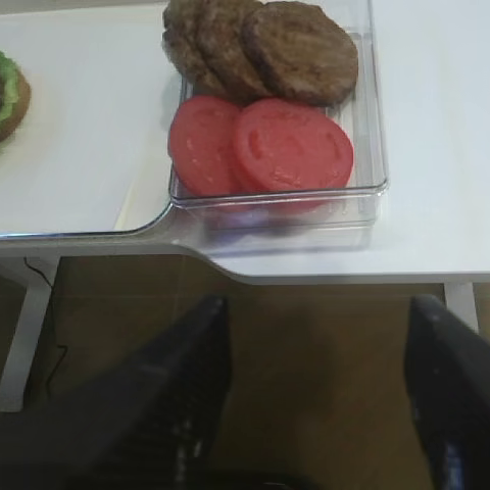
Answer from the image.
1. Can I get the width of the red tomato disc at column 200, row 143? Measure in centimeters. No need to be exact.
Just about 4 cm.
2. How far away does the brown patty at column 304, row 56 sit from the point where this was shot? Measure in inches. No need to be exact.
The brown patty at column 304, row 56 sits about 14 in away.
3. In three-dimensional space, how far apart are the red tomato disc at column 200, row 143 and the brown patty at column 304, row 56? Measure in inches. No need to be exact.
Estimated: 4 in.
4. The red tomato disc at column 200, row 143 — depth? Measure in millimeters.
Close to 317 mm.
